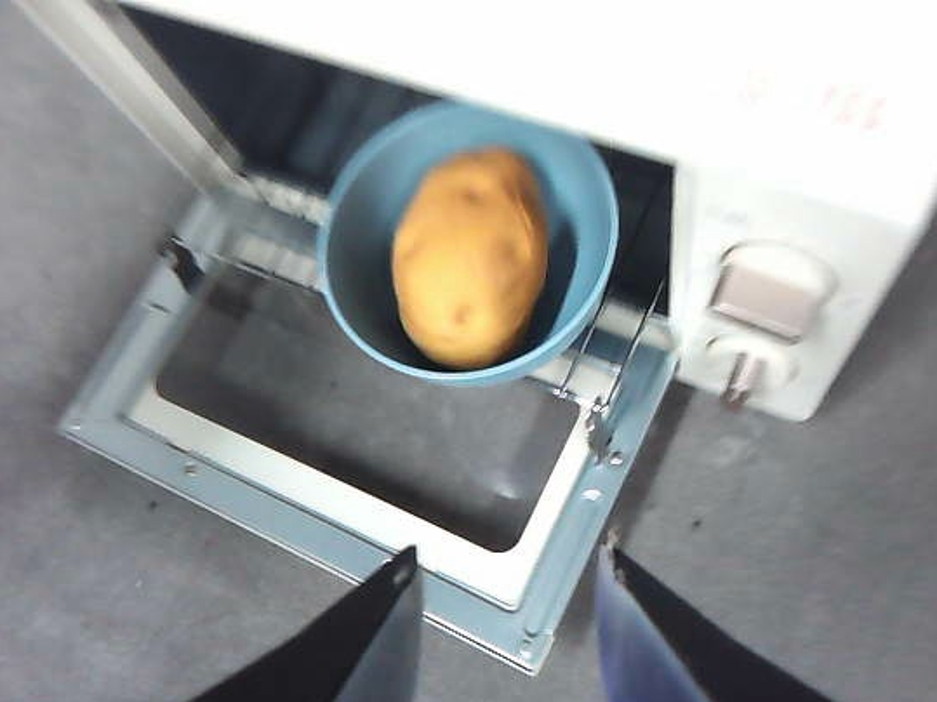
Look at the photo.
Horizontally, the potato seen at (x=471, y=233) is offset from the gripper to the left.
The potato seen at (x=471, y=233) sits 11.8 inches from the camera.
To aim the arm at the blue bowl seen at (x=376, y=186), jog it 2.2 inches left and 1.7 inches up.
